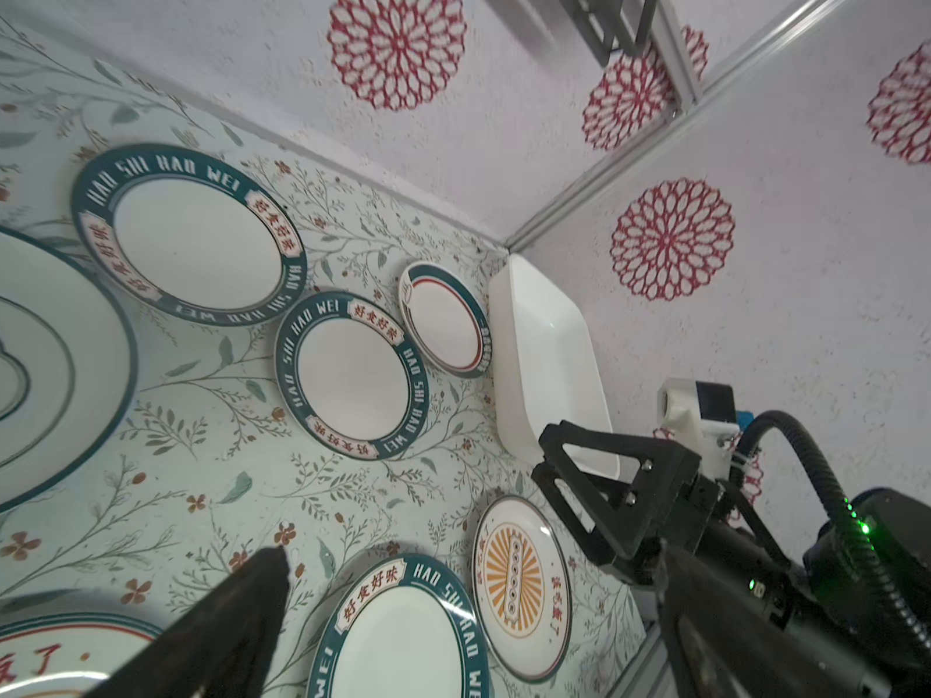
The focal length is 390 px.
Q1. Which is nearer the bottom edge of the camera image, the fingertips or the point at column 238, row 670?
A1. The point at column 238, row 670

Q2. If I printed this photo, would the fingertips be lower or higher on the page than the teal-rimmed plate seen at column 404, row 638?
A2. Higher

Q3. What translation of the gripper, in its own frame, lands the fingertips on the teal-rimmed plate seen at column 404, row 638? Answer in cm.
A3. left: 6.4, down: 28.8, forward: 13.8

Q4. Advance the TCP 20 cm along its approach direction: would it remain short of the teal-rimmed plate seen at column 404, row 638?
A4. No

